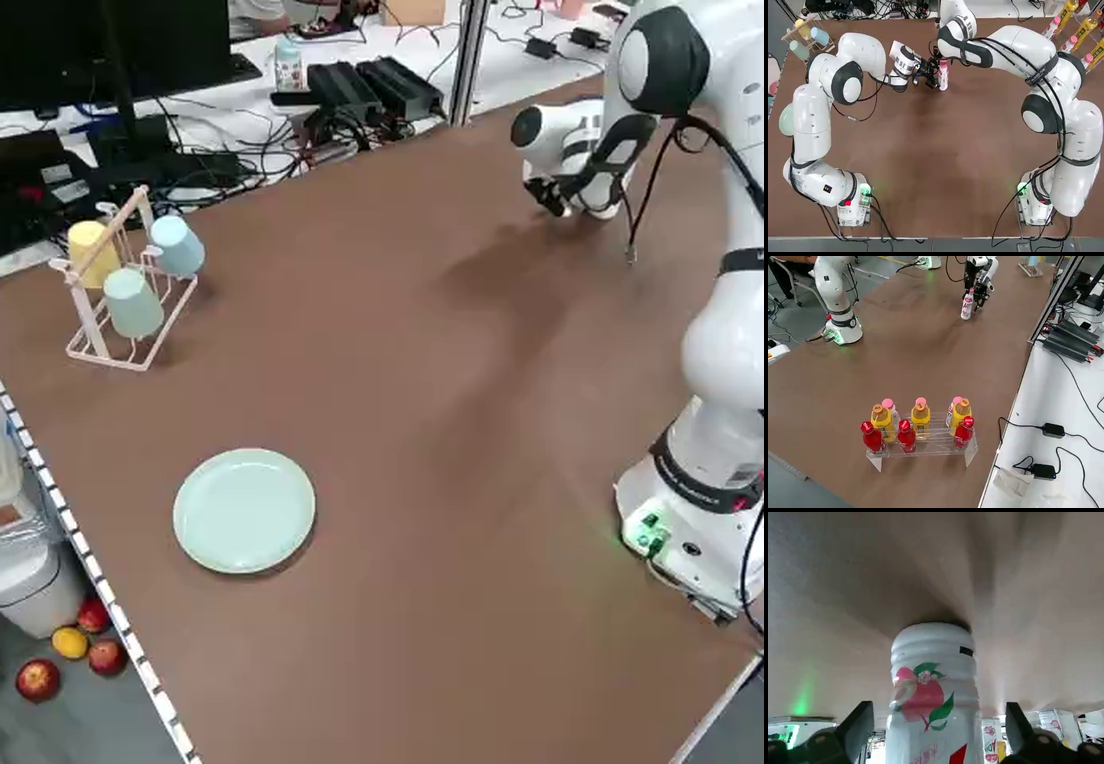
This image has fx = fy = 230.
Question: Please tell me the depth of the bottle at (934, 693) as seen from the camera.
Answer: 13.4cm

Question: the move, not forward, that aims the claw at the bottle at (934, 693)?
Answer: 0.3cm left; 1.7cm up

